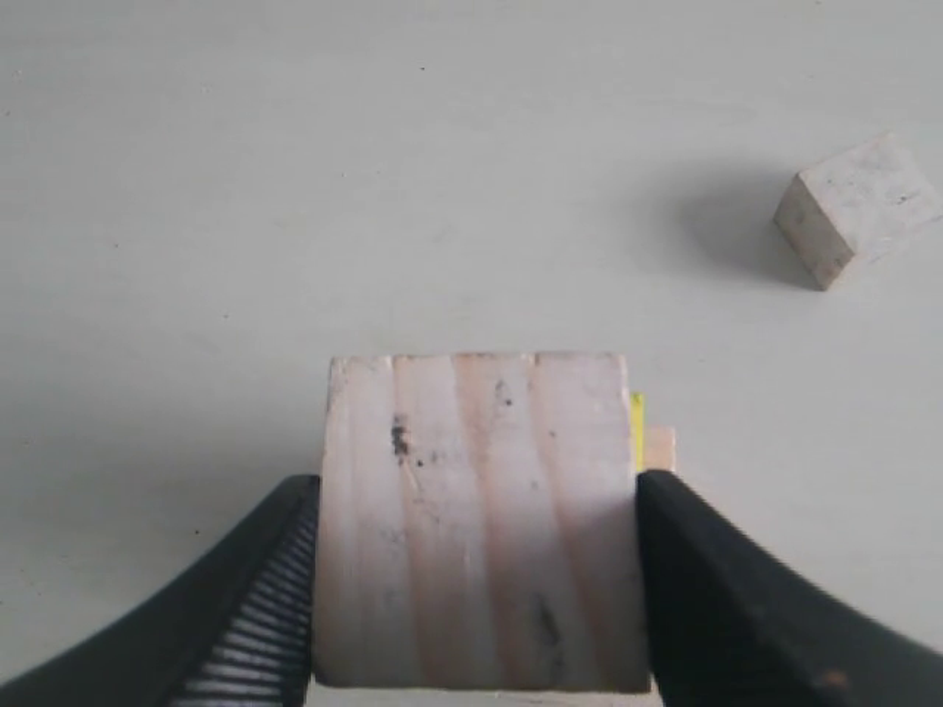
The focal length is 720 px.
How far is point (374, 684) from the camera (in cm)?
6.4
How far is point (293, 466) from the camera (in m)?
0.325
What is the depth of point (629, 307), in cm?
32.0
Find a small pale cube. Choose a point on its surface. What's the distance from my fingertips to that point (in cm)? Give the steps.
Where the fingertips would meet: pixel (478, 529), depth ≈ 12.0 cm
Small pale cube: pixel (852, 206), depth ≈ 27.5 cm
Ahead = object depth - fingertip depth = 27.5 - 12.0 = 15.5 cm
Right of the fingertips ≈ 14.2 cm
Down from the fingertips ≈ -7.8 cm
Distance = √(ahead² + right² + down²) = √(15.5² + 14.2² + (-7.8)²) = 22.4 cm
